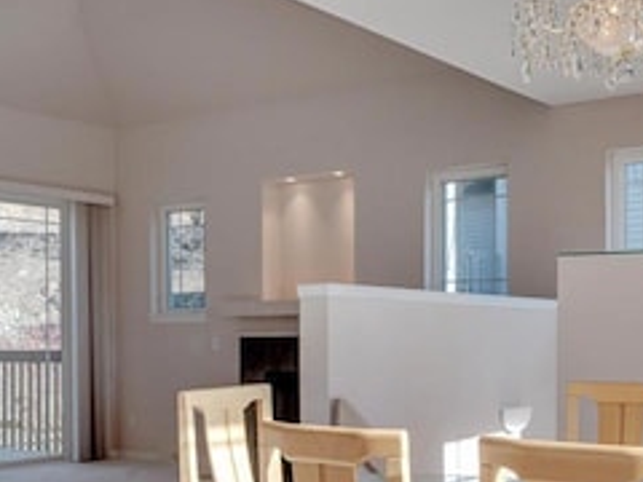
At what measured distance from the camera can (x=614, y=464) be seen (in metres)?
1.17

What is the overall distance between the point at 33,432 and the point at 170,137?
8.87 ft

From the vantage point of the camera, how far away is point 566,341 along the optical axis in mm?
3572

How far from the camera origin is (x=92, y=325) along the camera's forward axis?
8553 mm

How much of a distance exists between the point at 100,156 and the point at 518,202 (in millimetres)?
4026

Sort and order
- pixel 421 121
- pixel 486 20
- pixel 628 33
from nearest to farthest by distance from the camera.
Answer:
pixel 628 33
pixel 486 20
pixel 421 121

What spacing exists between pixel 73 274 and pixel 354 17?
4.73 meters

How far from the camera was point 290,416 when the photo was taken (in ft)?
23.1

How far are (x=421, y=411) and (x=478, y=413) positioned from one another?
0.48m

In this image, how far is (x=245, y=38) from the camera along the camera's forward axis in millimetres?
7124

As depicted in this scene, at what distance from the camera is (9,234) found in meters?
8.27

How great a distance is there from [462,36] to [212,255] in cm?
378

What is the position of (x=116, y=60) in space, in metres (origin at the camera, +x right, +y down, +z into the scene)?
(-1.50, -1.35, 7.89)

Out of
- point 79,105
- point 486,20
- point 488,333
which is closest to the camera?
point 486,20

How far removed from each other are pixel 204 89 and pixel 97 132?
53.4 inches

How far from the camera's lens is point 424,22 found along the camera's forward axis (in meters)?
4.62

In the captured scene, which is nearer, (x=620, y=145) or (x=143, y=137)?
(x=620, y=145)

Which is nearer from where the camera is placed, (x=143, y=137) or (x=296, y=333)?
(x=296, y=333)

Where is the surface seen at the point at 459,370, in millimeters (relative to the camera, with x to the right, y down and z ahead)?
(808, 760, 5457)

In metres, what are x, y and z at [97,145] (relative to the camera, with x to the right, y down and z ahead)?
(-1.82, -0.77, 8.70)

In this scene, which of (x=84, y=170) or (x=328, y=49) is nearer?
(x=328, y=49)

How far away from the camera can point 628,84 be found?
5458 millimetres

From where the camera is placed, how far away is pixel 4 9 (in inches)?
287
